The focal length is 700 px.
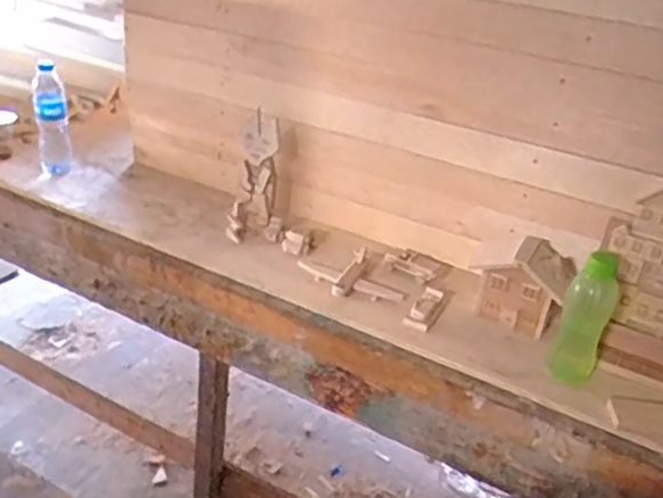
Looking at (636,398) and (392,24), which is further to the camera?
(392,24)

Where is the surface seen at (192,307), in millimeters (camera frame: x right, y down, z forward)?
(-250, 106, 1259)

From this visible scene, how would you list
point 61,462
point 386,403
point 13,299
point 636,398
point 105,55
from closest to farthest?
point 636,398 → point 386,403 → point 61,462 → point 105,55 → point 13,299

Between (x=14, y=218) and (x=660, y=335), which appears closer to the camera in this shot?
(x=660, y=335)

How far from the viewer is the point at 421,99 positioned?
46.43 inches

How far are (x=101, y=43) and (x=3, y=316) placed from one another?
89.0cm

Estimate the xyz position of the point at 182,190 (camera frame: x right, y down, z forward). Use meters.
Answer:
(-0.310, -0.122, 1.453)

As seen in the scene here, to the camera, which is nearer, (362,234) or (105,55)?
(362,234)

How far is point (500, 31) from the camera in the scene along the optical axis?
3.691 ft

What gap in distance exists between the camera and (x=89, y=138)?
1.725 m

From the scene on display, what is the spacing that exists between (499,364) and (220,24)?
2.633 ft

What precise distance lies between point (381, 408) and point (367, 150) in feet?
1.503

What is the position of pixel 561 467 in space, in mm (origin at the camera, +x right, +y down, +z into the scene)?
(330, 314, 1003)

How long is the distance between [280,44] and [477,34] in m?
0.356

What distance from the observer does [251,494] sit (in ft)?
4.594

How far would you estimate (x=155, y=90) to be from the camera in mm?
1467

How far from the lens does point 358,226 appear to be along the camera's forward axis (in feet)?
4.299

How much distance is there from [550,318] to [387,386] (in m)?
0.274

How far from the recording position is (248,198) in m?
1.326

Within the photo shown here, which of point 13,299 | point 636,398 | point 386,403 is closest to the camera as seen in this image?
point 636,398

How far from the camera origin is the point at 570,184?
3.603 feet

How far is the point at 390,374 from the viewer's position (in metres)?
1.060

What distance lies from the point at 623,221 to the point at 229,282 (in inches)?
25.48
